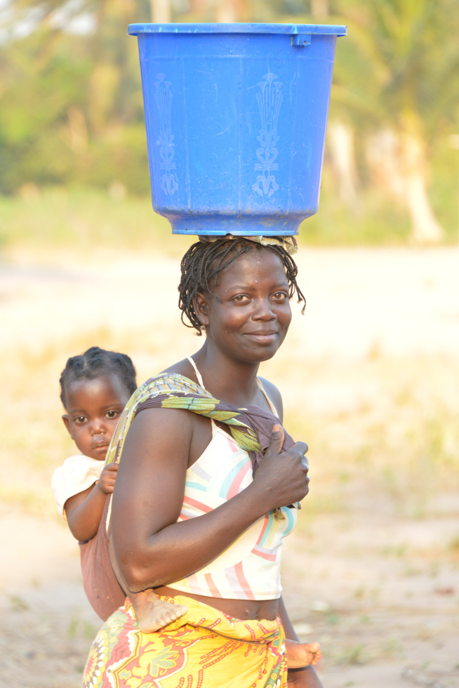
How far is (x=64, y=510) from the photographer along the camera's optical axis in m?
4.07

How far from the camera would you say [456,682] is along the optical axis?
6282mm

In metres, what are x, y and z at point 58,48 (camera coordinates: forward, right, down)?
(72.81, -7.27, -12.56)

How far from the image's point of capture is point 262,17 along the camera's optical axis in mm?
55620

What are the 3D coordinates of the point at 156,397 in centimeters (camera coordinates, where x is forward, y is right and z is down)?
(322, -14, 10)

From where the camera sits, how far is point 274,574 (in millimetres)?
3467

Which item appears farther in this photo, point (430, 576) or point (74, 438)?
point (430, 576)

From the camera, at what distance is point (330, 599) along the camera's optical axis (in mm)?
8469

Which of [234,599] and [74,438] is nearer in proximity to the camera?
[234,599]

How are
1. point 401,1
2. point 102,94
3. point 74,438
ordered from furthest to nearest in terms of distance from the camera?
point 102,94
point 401,1
point 74,438

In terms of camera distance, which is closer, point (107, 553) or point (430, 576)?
point (107, 553)

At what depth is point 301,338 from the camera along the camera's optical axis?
18828 millimetres

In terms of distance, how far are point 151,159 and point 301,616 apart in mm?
4917

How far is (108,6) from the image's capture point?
5181 centimetres

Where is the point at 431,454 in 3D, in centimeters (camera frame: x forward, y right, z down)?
(1177, 139, 76)

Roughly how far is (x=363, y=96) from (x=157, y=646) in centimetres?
3801

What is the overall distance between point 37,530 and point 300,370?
6.90m

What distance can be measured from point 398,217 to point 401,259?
33.9 ft

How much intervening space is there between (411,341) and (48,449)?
696 centimetres

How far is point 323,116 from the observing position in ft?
11.2

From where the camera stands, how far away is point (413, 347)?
17.8m

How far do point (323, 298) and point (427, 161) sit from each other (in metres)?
17.9

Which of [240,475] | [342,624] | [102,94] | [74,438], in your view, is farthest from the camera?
[102,94]
